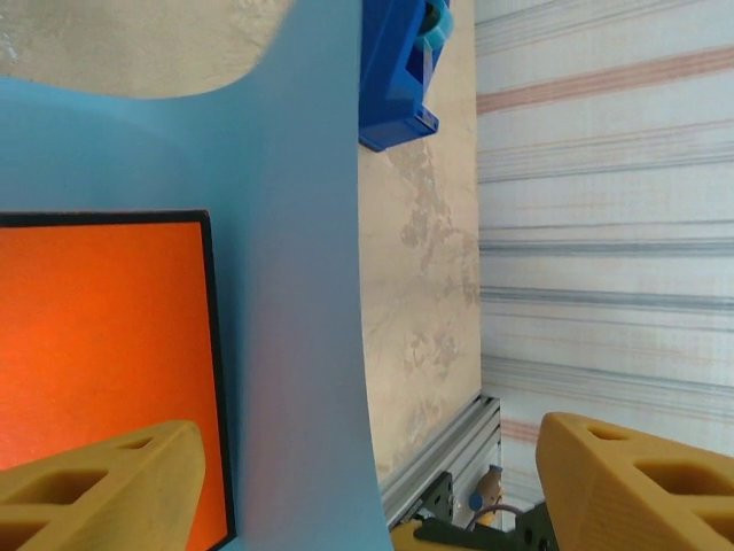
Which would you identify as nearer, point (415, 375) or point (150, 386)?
point (150, 386)

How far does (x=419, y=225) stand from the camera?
0.491 m

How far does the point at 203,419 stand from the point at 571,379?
62.4cm

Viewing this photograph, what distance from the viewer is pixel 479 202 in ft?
2.314

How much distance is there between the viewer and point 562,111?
24.52 inches

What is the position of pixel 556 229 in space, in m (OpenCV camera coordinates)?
(0.284, -0.063, 0.650)

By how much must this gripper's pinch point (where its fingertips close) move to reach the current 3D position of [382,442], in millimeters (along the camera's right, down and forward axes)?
(19, 133, 346)

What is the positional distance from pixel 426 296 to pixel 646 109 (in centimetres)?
38.1

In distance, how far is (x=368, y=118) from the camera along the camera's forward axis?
1.165 feet

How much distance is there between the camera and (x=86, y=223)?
0.147m

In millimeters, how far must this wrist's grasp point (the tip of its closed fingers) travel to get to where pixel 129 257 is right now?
113

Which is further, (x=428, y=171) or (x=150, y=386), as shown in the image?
(x=428, y=171)

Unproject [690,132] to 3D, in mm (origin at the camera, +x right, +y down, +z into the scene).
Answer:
(407, -173, 547)

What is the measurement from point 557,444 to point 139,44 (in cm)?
26.0

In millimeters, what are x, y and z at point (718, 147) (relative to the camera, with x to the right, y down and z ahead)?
(430, -151, 534)

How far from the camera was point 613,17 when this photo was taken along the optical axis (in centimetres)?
57.4

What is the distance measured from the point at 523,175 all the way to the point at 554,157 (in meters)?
0.048

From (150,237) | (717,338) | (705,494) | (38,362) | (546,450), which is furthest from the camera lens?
(717,338)

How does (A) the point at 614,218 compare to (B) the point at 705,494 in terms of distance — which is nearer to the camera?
(B) the point at 705,494

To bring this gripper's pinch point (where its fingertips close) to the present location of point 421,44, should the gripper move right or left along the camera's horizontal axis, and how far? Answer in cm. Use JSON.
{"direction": "right", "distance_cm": 4.6}

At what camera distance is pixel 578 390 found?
666mm

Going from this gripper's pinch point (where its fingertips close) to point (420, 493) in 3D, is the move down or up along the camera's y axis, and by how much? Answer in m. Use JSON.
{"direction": "down", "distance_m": 0.217}

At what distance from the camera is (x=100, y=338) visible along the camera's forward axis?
0.151m

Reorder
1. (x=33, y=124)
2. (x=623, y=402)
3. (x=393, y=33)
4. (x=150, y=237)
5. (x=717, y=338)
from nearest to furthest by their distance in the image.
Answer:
(x=150, y=237), (x=33, y=124), (x=393, y=33), (x=717, y=338), (x=623, y=402)

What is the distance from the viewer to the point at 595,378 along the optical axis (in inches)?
25.60

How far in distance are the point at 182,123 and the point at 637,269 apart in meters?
0.593
